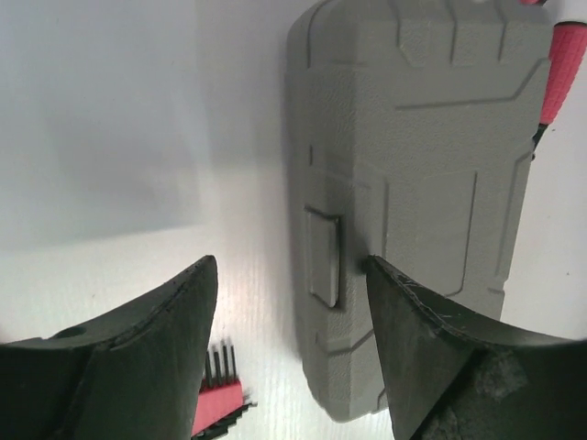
- the surface at [48, 170] depth (from camera) (centimeters): 13
- the surface at [131, 402] camera distance (centimeters): 7
- the surface at [404, 424] depth (from camera) (centimeters): 10
